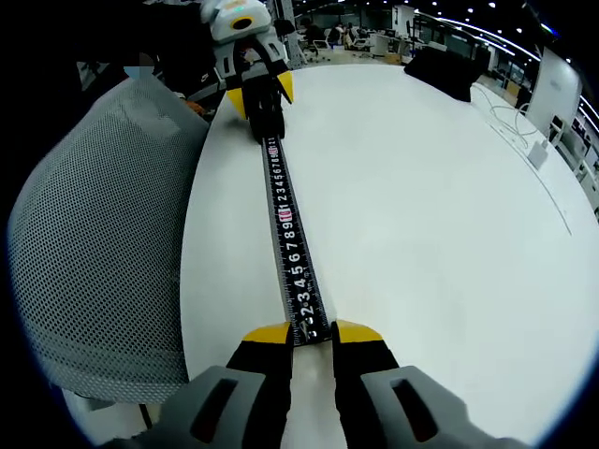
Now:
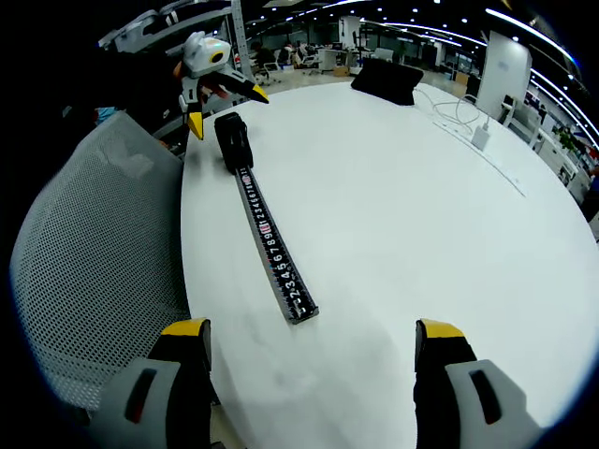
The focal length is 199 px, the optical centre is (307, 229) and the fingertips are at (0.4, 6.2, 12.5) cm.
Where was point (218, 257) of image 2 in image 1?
[225, 239]
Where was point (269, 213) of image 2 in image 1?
[293, 196]
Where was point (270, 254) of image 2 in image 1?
[285, 251]
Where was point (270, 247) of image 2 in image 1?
[286, 241]
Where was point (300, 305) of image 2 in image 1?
[310, 327]
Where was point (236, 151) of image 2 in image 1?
[265, 117]
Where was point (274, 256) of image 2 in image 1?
[290, 255]
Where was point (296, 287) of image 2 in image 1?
[310, 302]
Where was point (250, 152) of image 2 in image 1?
[282, 119]
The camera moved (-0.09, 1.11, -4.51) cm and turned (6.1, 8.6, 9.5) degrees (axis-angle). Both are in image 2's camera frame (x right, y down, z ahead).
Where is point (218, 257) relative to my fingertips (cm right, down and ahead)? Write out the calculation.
Same point in image 1: (225, 239)
Lens distortion: small
Corrected for the turn = (225, 239) rotated by (-6.1, -8.6, -9.5) degrees = (191, 279)
Shift in x = 191 − 218 = -27 px
Pixels from centre = 191 − 307 = -116 px
Depth = (focal length × move right − pixels from centre × move ahead) / shift = (199 × (-0.09) − (-116) × (-4.51)) / (-27) = (-17.91 − 523.16) / (-27) = -541.07 / (-27) = 20.0 cm
Right of the camera ≈ -9.6 cm
Down from the camera ≈ 3.0 cm
From the fingertips = (right, down, depth) − fingertips = (-9.6, 3.0, 20.0) − (0.4, 6.2, 12.5) = (-10.0, -3.2, 7.5) cm
Would the fingertips close on that exact spot? no
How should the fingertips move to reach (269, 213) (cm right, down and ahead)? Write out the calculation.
Same point in image 1: (293, 196)
Lens distortion: small
Corrected for the turn = (293, 196) rotated by (-6.1, -8.6, -9.5) degrees = (259, 222)
Shift in x = 259 − 269 = -10 px
Pixels from centre = 259 − 307 = -48 px
Depth = (focal length × move right − pixels from centre × move ahead) / shift = (199 × (-0.09) − (-48) × (-4.51)) / (-10) = (-17.91 − 216.48) / (-10) = -234.39 / (-10) = 23.4 cm
Right of the camera = (x − centre x) × depth / focal length = (269 − 307) × 23.4 / 199 = -4.5 cm
Down from the camera = (y − centre y) × depth / focal length = (213 − 229) × 23.4 / 199 = -1.9 cm
From the fingertips = (right, down, depth) − fingertips = (-4.5, -1.9, 23.4) − (0.4, 6.2, 12.5) = (-4.9, -8.1, 10.9) cm
Would the fingertips close on that exact spot? no
